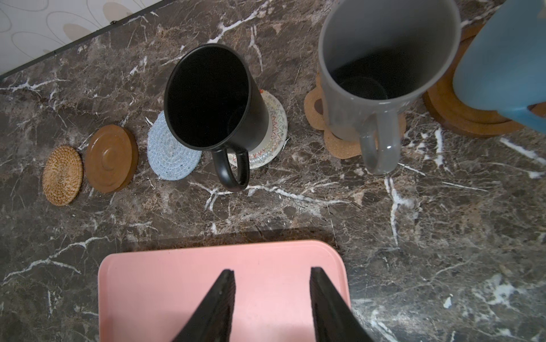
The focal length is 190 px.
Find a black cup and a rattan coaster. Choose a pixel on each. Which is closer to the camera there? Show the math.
Black cup: pixel (210, 97), depth ≈ 22.0 cm
Rattan coaster: pixel (62, 174), depth ≈ 36.3 cm
Depths: 22.0 < 36.3
Closer: black cup
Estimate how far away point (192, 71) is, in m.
0.188
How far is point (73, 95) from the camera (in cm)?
38.0
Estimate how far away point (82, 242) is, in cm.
34.4
